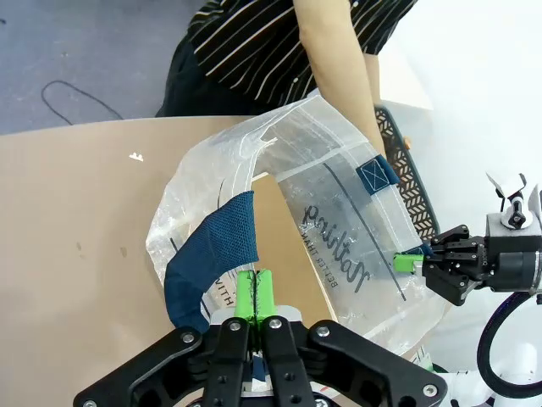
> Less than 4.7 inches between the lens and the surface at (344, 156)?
No.
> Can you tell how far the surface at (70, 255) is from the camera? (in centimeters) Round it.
Estimated at 31 centimeters.
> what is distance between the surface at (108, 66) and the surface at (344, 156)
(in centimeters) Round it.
Looks like 166 centimeters.
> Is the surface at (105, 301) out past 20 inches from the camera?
No.
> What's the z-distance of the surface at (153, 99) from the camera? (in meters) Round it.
Roughly 1.47 meters.
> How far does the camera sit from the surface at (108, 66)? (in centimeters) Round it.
Approximately 137 centimeters.
